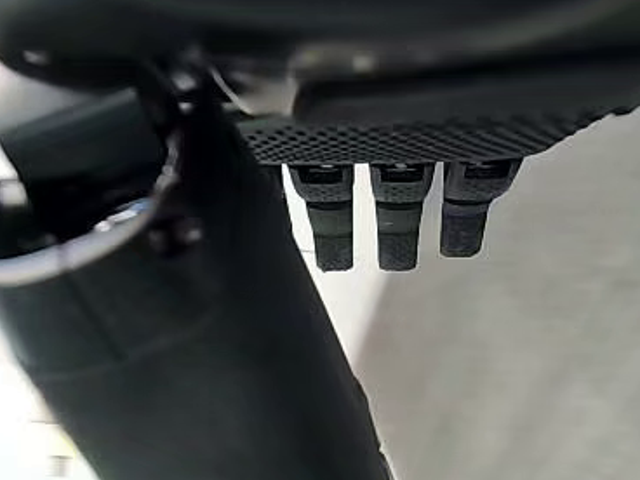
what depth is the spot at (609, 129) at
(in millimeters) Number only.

823

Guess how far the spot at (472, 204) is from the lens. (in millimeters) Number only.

154

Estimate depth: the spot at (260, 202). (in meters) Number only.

0.06

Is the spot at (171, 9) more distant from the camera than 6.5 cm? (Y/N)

N

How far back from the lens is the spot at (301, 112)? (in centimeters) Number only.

6

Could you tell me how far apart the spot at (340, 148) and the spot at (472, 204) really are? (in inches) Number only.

3

